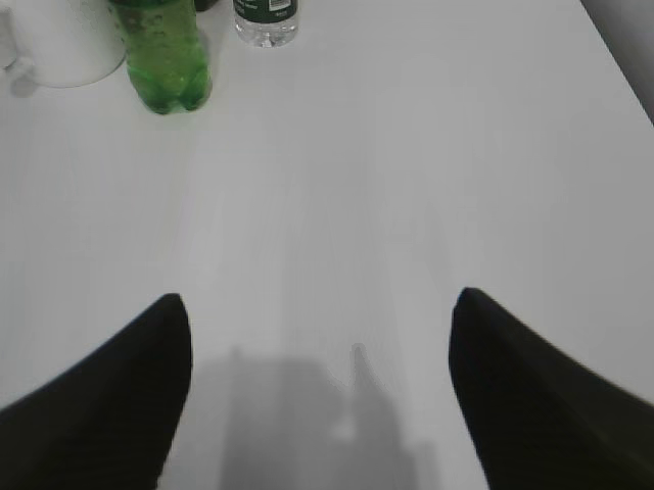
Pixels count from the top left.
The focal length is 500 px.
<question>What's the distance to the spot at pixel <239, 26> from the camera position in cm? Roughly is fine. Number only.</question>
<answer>44</answer>
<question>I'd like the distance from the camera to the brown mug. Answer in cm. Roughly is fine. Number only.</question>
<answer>can't see any brown mug</answer>
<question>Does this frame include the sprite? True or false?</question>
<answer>true</answer>
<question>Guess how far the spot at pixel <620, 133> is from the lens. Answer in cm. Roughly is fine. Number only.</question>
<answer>39</answer>
